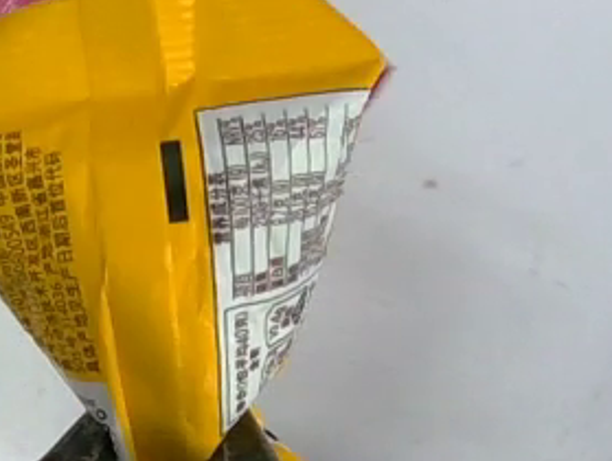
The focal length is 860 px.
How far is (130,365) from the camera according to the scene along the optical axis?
103 millimetres

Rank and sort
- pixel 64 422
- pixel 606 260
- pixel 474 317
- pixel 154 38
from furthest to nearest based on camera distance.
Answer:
pixel 606 260 → pixel 474 317 → pixel 64 422 → pixel 154 38

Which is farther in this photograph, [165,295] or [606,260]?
[606,260]

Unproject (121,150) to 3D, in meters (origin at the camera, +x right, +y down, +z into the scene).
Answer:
(-0.020, -0.009, 0.094)

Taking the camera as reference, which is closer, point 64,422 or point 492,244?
point 64,422

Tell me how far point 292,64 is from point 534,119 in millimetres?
495

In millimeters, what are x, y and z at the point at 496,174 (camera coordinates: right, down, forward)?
(116, -33, 553)

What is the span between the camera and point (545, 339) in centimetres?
59.8

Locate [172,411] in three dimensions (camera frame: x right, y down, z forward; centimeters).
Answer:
(-1.7, 2.3, 10.7)

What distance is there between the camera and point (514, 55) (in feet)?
1.81

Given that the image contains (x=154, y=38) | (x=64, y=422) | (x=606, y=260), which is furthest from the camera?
(x=606, y=260)

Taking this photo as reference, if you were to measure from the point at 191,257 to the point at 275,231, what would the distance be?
0.035ft

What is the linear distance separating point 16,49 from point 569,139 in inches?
21.15

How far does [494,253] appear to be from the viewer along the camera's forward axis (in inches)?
22.03

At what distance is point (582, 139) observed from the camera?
0.60 m

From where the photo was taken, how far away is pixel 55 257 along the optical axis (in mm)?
97

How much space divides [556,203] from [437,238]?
106mm

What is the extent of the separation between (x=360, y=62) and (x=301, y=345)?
1.261 ft

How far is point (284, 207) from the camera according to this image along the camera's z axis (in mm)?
102

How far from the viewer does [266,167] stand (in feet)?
0.33

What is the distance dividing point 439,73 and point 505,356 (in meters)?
0.19

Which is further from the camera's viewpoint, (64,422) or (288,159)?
(64,422)

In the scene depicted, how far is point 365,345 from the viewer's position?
19.79 inches
